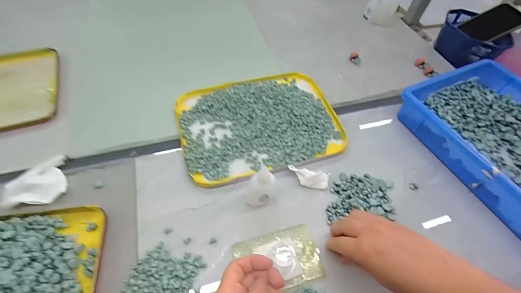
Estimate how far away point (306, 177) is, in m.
0.381
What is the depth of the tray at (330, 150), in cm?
44.7
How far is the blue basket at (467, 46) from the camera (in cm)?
59.2
